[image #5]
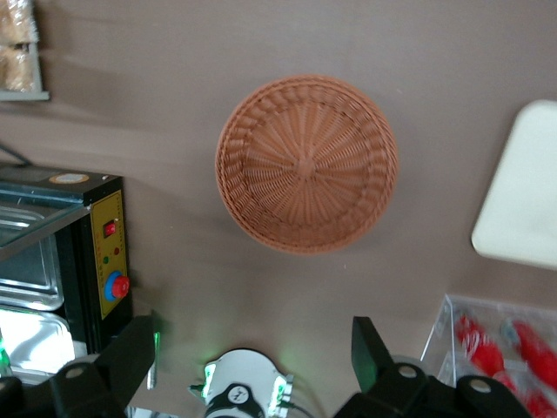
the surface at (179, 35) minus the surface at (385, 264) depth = -4 in.
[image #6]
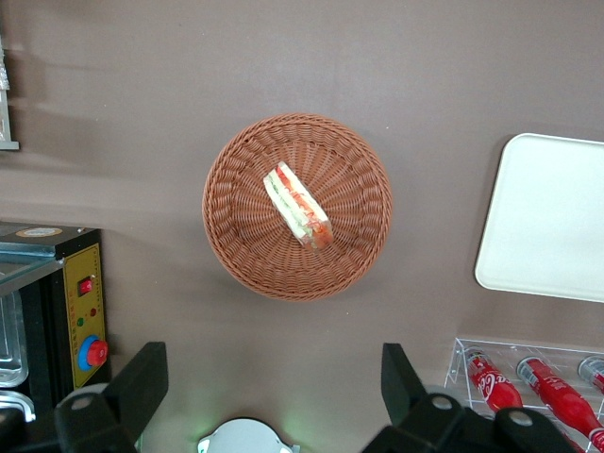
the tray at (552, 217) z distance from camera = 24 in.
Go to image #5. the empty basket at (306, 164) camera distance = 23 in.
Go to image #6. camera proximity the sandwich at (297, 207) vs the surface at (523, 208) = The sandwich at (297, 207).
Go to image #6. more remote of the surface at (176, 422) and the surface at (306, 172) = The surface at (176, 422).
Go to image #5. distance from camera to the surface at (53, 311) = 25 in.
